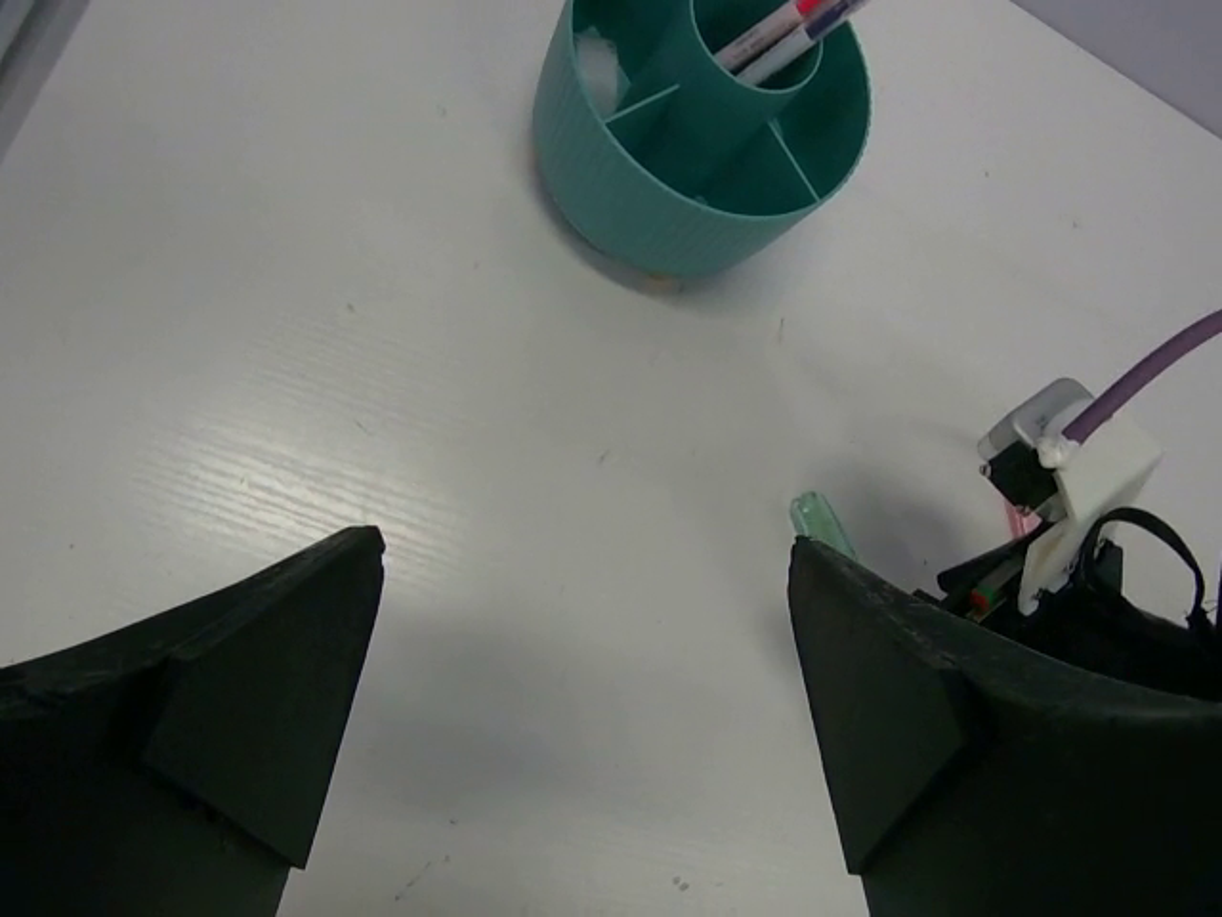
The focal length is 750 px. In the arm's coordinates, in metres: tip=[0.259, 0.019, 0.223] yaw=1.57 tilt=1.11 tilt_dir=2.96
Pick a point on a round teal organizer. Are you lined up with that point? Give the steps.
Round teal organizer: pixel (707, 163)
Where the gripper would land if lowered straight down: (441, 582)
Offset right in the picture: about 0.105 m
Offset up in the picture: about 0.196 m
Picture right, in the arm's axes = (cos(yaw), sin(yaw)) = (cos(1.57), sin(1.57)) = (0.001, 1.000)
Picture up, in the arm's axes = (-sin(yaw), cos(yaw)) = (-1.000, 0.001)
Move = offset right * picture right + offset up * picture up = 0.105 * (0.001, 1.000) + 0.196 * (-1.000, 0.001) = (-0.196, 0.105) m
Target = tip + move = (0.259, 0.019) + (-0.196, 0.105) = (0.063, 0.124) m
Length of the move = sqrt((-0.196)^2 + 0.105^2) = 0.222 m
Lined up (within 0.02 m)? 0.222 >= 0.02, so no
